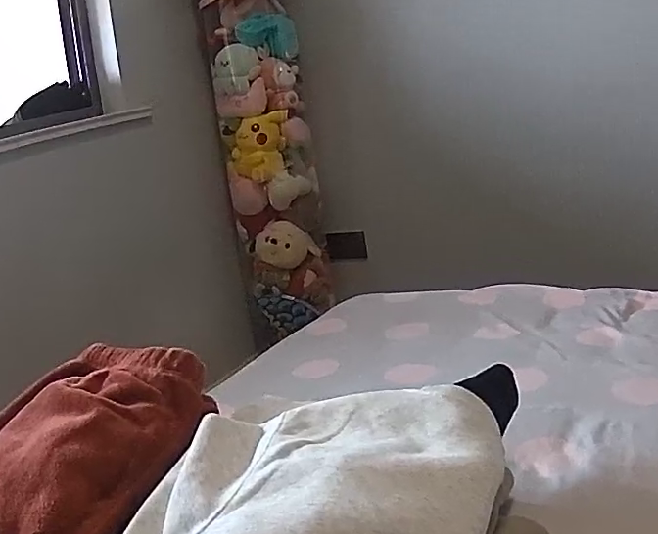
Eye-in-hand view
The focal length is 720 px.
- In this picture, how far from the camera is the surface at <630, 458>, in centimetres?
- 65.7 cm.
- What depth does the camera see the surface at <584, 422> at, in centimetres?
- 73.9 cm.
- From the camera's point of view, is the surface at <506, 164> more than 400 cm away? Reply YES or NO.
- NO.
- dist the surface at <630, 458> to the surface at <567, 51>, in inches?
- 57.1 in.
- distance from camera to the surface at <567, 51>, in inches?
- 72.4 in.
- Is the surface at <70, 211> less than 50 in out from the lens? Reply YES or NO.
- NO.
